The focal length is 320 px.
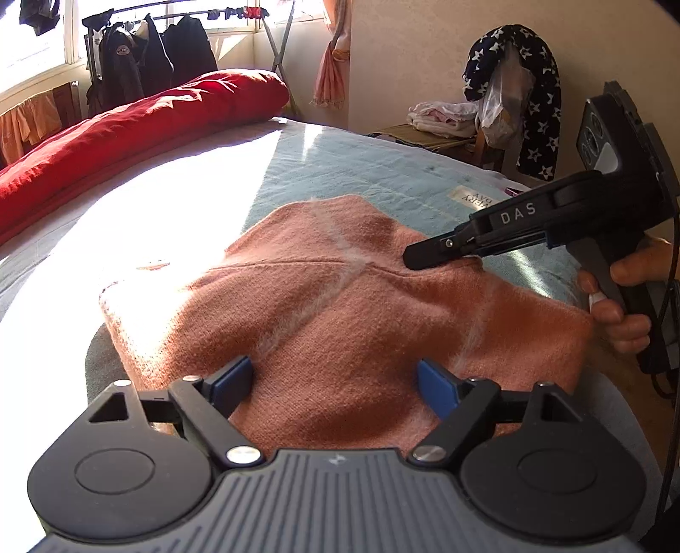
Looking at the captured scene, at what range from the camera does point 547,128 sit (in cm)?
84.3

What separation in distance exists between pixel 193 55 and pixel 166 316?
6.493 ft

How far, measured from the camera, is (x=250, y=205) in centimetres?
39.6

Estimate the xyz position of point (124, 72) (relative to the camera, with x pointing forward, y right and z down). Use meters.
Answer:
(0.926, -0.959, -0.965)

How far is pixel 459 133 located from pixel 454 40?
579mm

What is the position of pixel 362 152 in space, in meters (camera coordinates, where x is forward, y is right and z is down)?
(0.592, 0.050, -0.269)

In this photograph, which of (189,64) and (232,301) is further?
(189,64)

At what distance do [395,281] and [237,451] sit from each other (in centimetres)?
15.1

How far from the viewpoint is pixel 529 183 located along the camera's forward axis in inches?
41.72

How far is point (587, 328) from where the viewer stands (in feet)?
0.499

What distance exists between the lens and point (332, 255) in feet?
0.709

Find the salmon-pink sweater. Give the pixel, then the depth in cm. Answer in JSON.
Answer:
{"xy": [340, 306], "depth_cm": 17.6}

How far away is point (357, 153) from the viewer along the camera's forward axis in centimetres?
58.6

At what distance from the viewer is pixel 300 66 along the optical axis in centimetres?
191.6

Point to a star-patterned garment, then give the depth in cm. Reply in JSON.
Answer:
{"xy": [536, 105], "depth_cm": 81.2}

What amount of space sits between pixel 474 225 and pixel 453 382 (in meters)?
0.090

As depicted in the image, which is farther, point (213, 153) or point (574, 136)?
point (574, 136)

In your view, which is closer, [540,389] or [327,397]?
[540,389]

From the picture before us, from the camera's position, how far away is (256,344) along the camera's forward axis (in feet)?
0.500
